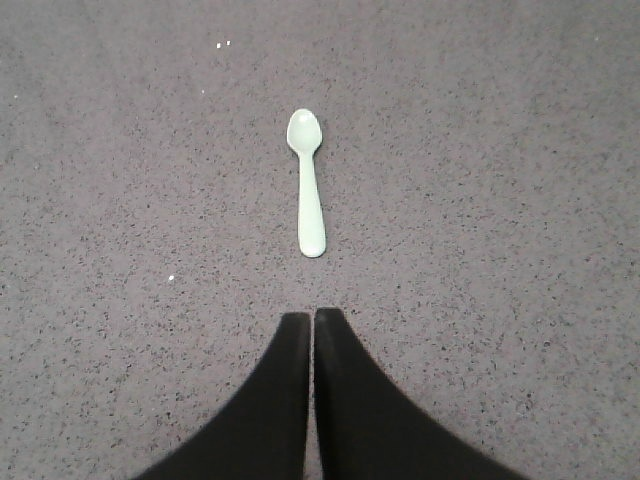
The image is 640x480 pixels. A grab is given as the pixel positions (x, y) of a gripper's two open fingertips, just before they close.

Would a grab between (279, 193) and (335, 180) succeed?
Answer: Yes

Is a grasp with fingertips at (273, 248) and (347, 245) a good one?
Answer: No

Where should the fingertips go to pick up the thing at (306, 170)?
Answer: [[287, 181], [327, 179]]

